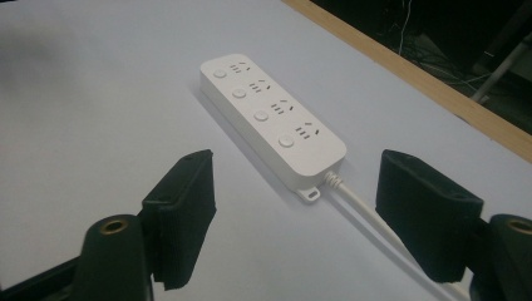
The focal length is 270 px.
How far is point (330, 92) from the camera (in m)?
0.380
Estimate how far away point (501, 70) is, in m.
1.357
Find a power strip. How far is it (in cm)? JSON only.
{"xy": [296, 146], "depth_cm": 26.8}
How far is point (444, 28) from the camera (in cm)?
168.5
